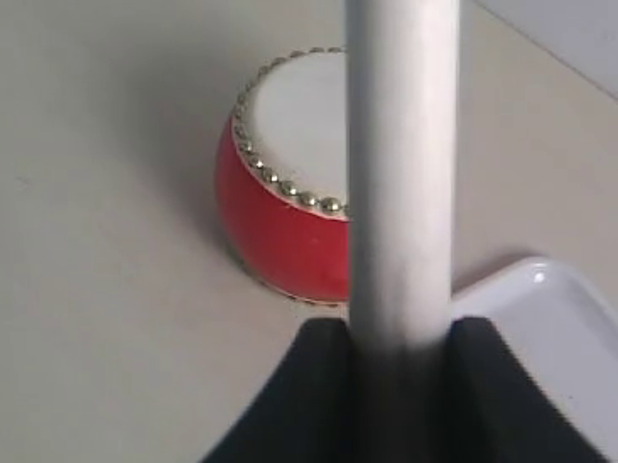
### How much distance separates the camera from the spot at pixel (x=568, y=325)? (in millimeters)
515 mm

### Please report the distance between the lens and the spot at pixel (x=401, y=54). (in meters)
0.093 m

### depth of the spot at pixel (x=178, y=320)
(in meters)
0.493 m

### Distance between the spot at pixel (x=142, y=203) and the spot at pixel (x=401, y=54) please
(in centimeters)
45.7 cm

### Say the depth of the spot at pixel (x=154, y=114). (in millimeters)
577 mm

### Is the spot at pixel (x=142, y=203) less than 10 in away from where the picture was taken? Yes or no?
No

